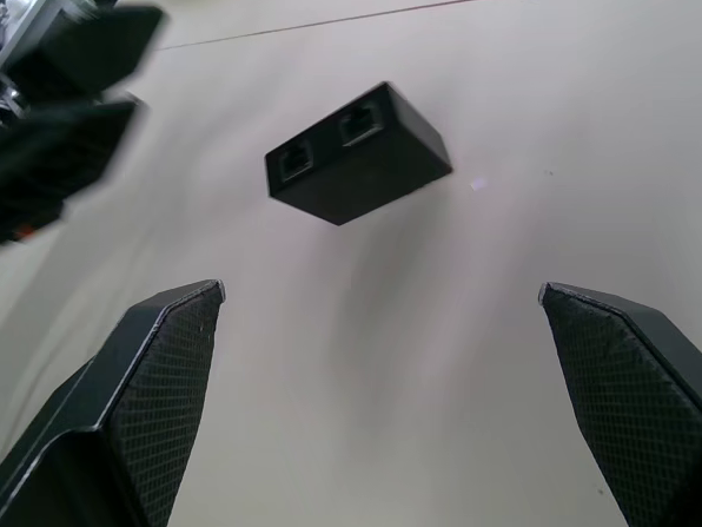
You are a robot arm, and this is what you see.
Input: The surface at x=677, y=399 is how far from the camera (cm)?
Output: 6.1
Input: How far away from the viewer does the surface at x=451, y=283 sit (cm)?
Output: 16.3
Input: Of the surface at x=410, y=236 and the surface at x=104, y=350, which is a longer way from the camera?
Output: surface at x=410, y=236
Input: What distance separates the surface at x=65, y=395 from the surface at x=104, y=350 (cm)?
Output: 0.8
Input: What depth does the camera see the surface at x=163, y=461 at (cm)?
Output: 6.7
